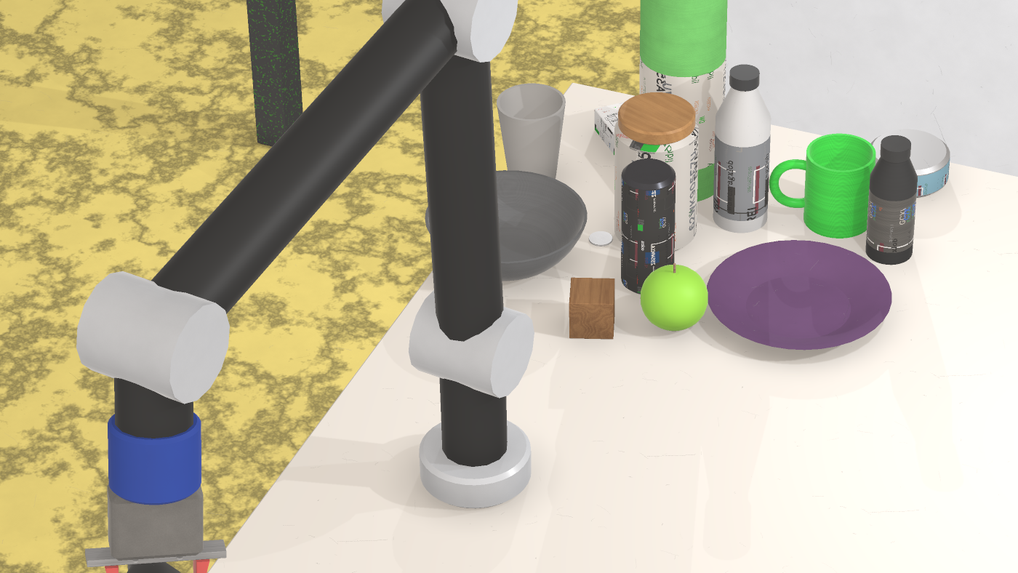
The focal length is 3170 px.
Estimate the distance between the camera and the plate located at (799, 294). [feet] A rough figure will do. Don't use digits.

ten feet

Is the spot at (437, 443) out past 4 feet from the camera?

yes

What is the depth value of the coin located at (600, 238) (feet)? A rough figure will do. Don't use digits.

eleven feet

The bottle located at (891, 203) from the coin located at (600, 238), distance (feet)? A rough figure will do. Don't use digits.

one foot

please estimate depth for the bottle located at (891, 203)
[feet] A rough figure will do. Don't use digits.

ten feet

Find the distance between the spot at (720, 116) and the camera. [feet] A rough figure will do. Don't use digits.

ten feet

